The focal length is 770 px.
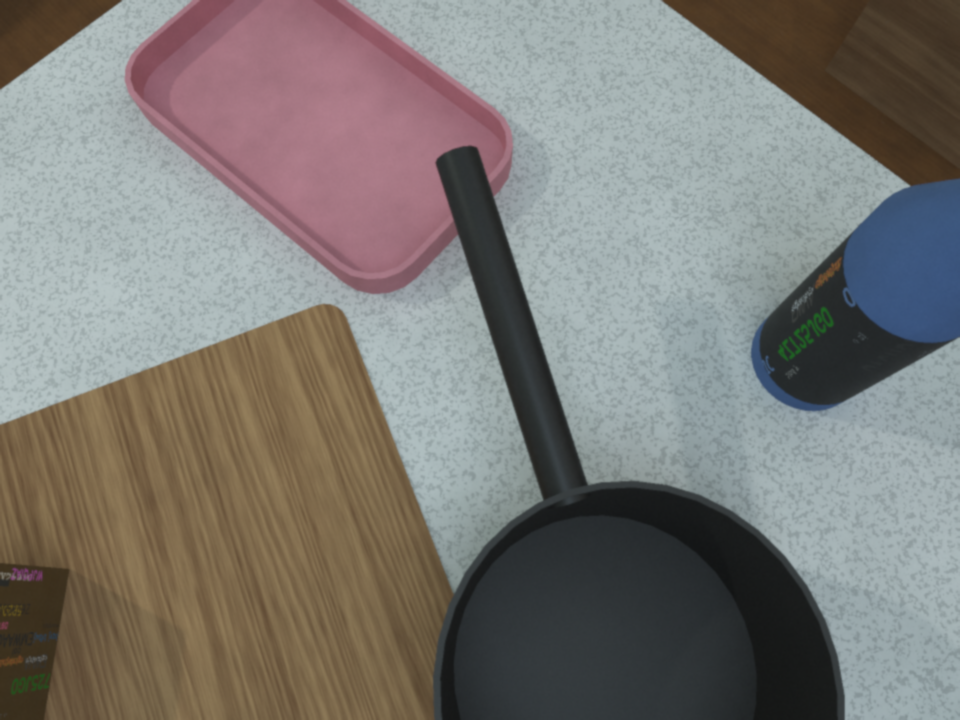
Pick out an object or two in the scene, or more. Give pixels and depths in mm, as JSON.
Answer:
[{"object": "tray", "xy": [319, 127], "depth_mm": 509}]

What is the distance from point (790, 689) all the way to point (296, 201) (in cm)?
38.9

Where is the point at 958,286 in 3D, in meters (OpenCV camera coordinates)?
(0.186, -0.029, 0.301)

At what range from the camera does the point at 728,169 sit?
19.78 inches

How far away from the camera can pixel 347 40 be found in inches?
20.86

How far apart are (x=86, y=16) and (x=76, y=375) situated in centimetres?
122.5

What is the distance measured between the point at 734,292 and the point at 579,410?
0.12m

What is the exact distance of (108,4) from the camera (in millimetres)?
1408

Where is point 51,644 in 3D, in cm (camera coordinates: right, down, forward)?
(-22.6, 15.0, 40.9)

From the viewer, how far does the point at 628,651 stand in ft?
1.34

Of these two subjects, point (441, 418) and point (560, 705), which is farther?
point (441, 418)

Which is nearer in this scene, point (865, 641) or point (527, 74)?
point (865, 641)

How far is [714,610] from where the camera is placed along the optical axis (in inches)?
16.35

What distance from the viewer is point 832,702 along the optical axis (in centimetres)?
32.2

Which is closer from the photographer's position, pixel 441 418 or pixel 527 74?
pixel 441 418

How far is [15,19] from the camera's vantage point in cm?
139.8

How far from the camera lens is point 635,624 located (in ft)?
1.36

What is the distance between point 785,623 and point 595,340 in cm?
18.6
